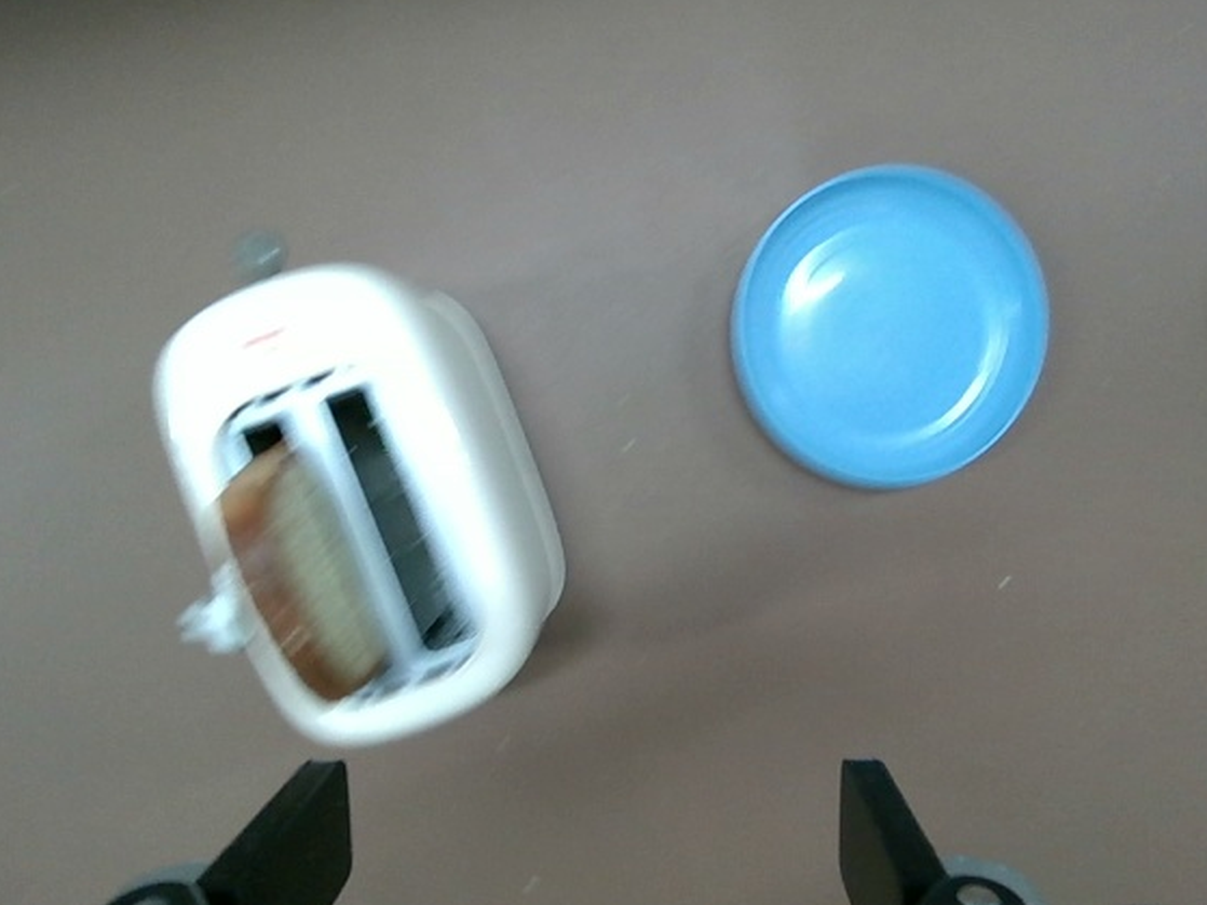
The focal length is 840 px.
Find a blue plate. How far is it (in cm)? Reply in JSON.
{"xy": [894, 322], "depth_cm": 53.9}
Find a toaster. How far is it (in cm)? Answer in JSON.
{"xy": [374, 506], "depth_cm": 39.5}
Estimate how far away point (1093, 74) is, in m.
0.54
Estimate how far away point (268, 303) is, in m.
0.37
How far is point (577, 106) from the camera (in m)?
0.53
